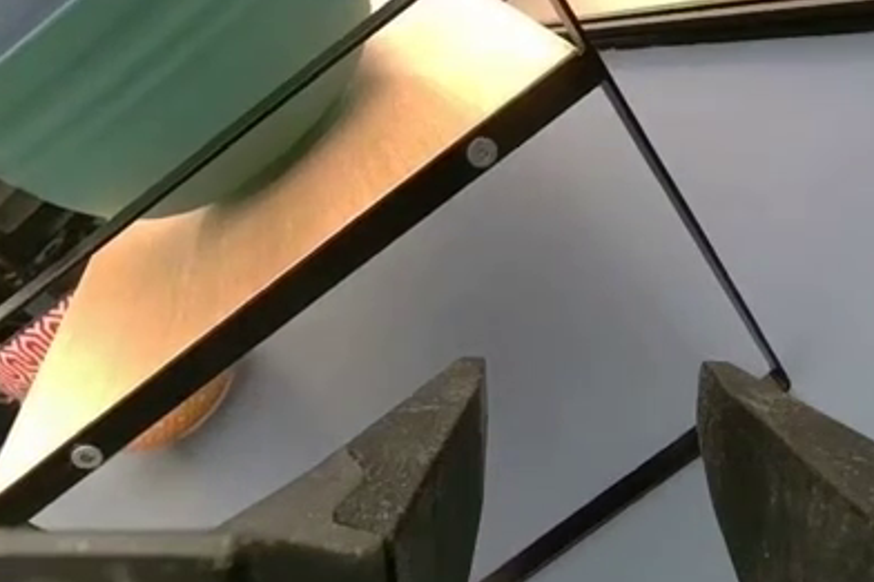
Which way does the green bowl at (204, 18) travel if it's shoved inward, toward the photo's middle, right or left? right
If a hook dragged the green bowl at (204, 18) horizontally until it lined up with the picture's centre, would it move right or left? right
